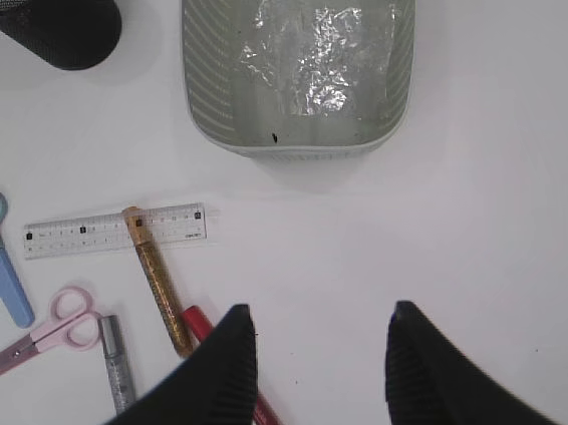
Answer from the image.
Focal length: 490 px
**For alignment with the pen holder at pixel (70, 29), how should the TCP move across and up or down in its own frame? Answer in a sentence.**
The move is 18.1 centimetres to the left and 4.5 centimetres up.

**How far ahead of the fingertips, along the approach axis, is the pen holder? Tell me briefly.**
The pen holder: 30.4 centimetres.

